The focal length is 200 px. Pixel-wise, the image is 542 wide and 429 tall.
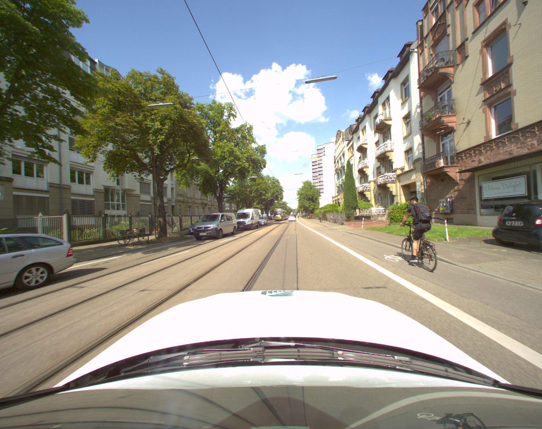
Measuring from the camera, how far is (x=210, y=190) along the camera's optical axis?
2608 centimetres

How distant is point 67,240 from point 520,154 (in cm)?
1821

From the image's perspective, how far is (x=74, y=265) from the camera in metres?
5.93

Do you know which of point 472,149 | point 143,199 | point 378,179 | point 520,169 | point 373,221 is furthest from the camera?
point 143,199

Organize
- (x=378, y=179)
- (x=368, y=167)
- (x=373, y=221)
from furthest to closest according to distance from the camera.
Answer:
(x=368, y=167) → (x=378, y=179) → (x=373, y=221)

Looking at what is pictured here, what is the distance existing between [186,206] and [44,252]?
1355 inches

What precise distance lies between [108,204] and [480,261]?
30457 mm

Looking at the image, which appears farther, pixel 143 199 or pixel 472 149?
pixel 143 199

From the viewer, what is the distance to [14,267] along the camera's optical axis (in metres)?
4.72

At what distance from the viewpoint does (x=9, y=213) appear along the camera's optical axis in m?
14.6

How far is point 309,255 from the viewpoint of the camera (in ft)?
24.7

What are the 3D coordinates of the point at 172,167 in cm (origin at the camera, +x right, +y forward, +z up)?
(-876, 1742, 388)

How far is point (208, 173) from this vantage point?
2374 cm

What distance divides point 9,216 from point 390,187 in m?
33.0

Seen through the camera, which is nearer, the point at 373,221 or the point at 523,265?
the point at 523,265

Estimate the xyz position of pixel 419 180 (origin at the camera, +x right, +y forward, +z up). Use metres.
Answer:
(13.05, 18.24, 2.89)

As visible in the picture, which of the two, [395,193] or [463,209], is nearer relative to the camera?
[463,209]

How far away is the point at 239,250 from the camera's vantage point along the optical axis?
8955mm

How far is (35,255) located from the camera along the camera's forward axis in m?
5.13

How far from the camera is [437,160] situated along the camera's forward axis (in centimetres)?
1624

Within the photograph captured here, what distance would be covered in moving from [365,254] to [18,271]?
961 cm

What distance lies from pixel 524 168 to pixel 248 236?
53.6ft

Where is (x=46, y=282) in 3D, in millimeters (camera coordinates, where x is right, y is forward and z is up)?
(-5942, 5283, -1767)
